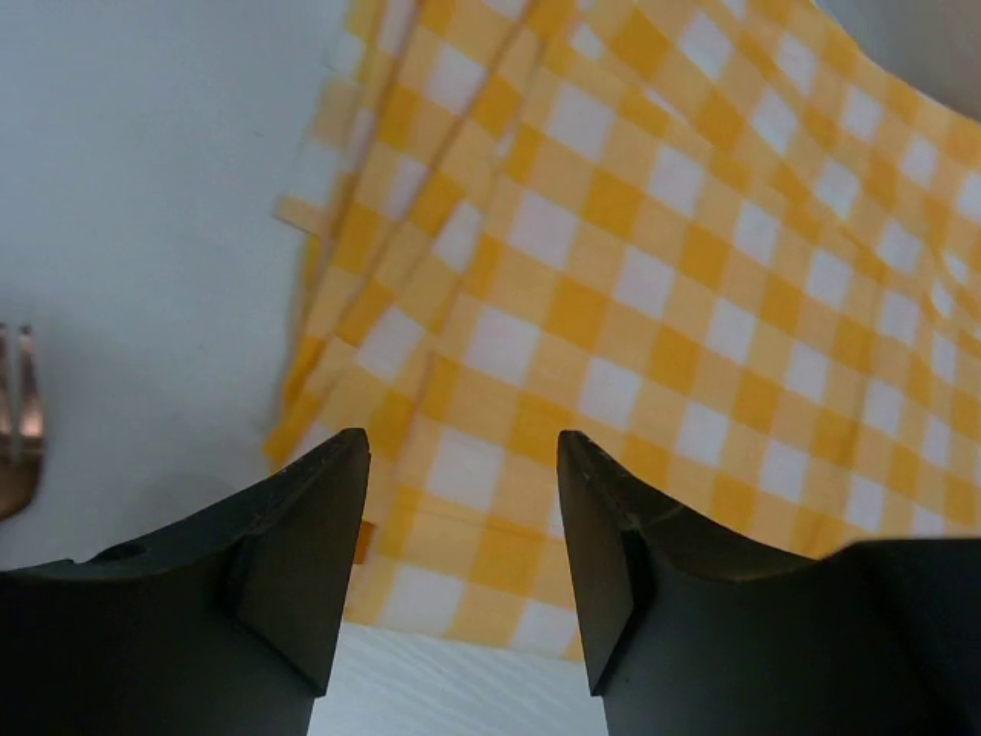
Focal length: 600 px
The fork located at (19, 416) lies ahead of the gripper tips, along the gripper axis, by 2 centimetres.
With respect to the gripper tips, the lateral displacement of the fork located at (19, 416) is 14 centimetres left.
